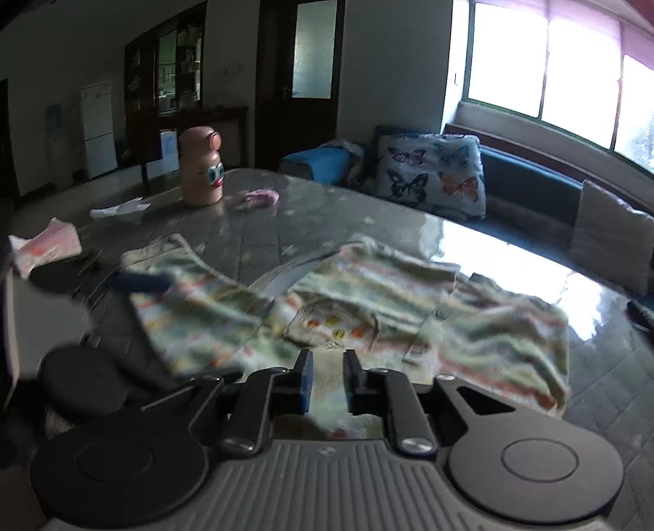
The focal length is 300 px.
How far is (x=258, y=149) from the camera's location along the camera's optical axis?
8.586 ft

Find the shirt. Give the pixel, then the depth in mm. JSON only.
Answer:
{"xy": [408, 294], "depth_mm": 355}

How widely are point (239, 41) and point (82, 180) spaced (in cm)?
317.8

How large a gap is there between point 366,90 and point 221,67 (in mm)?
1636

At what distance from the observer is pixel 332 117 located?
6.794ft

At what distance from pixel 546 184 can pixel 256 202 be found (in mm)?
1656

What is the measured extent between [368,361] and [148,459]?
0.770ft

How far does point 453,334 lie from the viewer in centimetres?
29.9

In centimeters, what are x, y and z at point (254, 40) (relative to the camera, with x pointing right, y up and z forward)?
(-66.8, 219.8, 202.7)

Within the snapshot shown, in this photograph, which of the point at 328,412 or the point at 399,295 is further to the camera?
the point at 399,295

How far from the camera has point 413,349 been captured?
27.7cm

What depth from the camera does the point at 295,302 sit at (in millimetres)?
319

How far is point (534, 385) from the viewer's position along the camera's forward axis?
0.751ft

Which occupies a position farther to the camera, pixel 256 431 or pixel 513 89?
pixel 513 89

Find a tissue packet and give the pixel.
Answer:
(45,245)

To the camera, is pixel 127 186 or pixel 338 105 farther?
pixel 127 186

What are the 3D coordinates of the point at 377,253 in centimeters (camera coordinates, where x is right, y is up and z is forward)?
(6.9, 4.2, 42.2)

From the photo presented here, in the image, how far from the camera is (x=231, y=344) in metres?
0.261

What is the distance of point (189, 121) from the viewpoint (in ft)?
7.484
